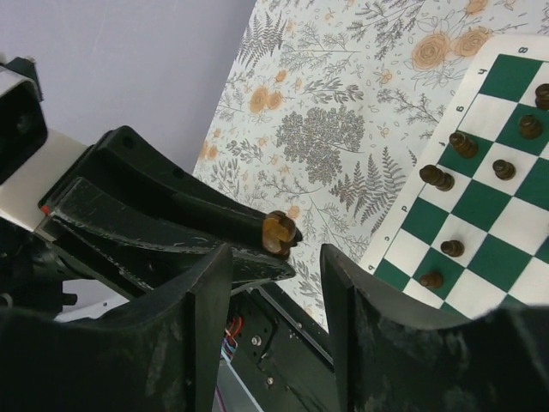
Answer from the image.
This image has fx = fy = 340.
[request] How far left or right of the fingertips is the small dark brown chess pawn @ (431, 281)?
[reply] 6 inches to the right
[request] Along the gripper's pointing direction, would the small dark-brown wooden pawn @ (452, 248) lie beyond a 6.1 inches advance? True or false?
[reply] False
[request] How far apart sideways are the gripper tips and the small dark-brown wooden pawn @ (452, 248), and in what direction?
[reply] 6 inches to the right
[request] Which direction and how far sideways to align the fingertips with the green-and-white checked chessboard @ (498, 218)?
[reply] 8 inches to the right
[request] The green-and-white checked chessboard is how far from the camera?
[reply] About 11 inches
